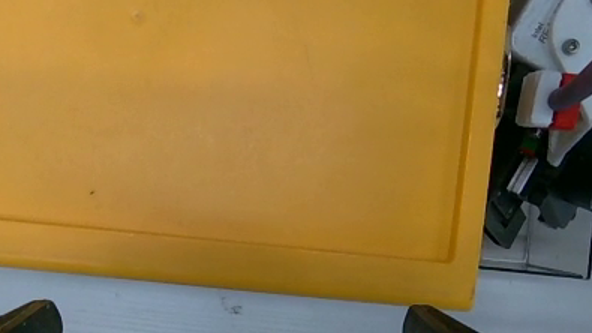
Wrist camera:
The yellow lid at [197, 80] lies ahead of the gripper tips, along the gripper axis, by 73 mm.
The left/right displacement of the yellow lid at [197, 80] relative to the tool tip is 13 mm left.
